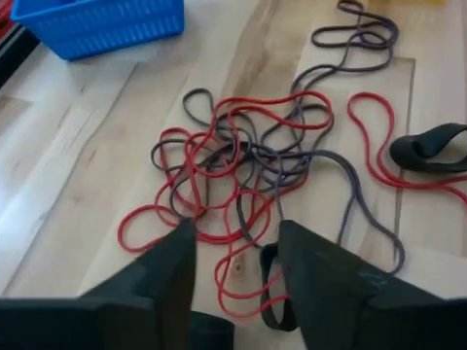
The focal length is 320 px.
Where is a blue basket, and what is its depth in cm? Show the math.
Location: (85, 28)
Opposite edges: (29, 30), (183, 30)
Apparent span = 183 - 29 = 154 px
True span ~ 13.3 cm
Depth = focal length * true span / apparent span = 320 * 13.3 / 154 = 27.6 cm
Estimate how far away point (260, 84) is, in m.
0.257
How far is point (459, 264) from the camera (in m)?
0.171
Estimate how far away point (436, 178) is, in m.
0.195
